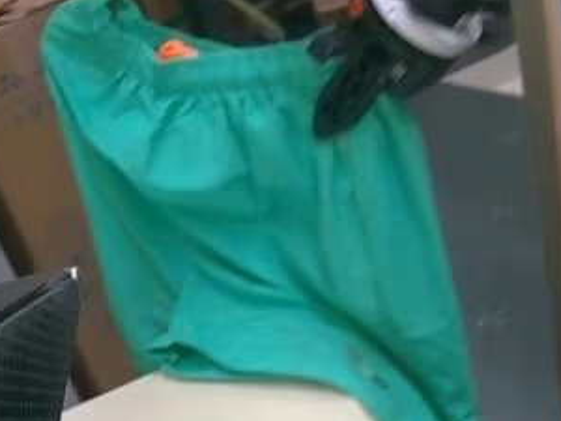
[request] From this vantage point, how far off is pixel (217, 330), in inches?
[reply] 19.2 in
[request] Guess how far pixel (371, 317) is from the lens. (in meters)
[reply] 0.462 m
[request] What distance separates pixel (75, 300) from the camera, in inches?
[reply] 4.0 in
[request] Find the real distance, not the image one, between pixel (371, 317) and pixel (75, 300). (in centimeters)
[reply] 37.4 cm
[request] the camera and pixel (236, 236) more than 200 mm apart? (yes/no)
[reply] yes
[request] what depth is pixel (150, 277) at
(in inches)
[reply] 20.3 in
